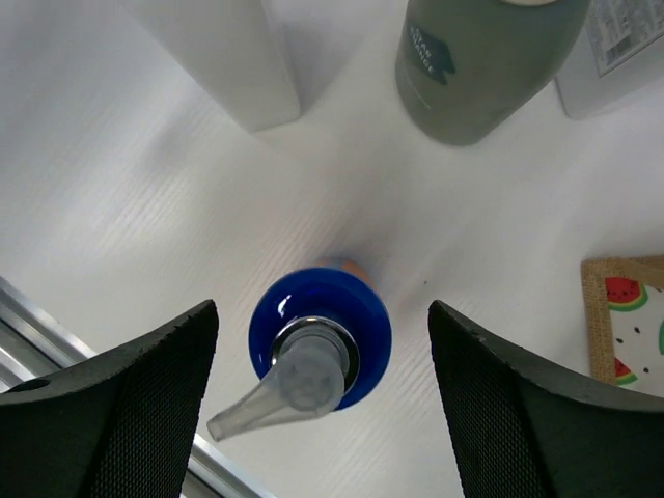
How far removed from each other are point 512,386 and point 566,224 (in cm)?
23.1

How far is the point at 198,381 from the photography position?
0.411 ft

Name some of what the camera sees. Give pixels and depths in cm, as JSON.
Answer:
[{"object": "blue pump cap", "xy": [320, 337], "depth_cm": 12.5}]

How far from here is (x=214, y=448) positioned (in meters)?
0.288

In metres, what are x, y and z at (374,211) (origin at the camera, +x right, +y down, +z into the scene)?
(0.029, -0.028, 0.279)

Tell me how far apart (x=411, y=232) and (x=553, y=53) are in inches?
5.52

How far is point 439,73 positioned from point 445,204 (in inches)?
4.07

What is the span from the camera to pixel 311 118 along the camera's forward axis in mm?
280

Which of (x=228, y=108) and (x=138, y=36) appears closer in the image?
(x=228, y=108)

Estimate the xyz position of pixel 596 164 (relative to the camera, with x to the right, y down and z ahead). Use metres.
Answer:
(0.178, -0.059, 0.271)

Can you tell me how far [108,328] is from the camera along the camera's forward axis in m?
0.290

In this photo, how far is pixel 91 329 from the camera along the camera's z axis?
0.954 ft

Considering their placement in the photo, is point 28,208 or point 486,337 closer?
point 486,337

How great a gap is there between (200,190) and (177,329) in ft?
0.629

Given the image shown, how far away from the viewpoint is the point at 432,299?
0.278m

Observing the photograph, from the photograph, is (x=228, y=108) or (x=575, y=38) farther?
(x=228, y=108)

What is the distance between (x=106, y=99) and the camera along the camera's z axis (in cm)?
28.7

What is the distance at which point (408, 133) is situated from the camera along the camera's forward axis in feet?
0.909
